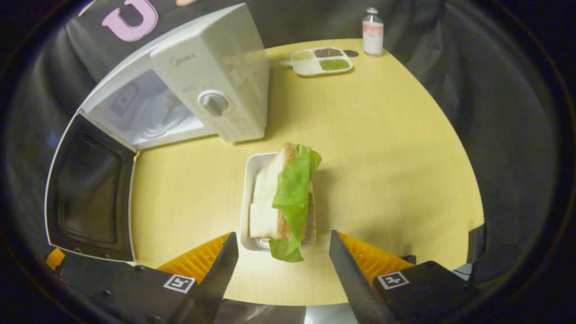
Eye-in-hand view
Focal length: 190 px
How far back from the lens is the surface at [198, 103]? 8.7 inches
If I drew a straight line from the surface at [198, 103] to the surface at [325, 61], how long would it be? 13.7 inches
Give me the range from the camera to the surface at [325, 61]. 15.7 inches
What's the range from the camera to the surface at [419, 104]? 11.7 inches
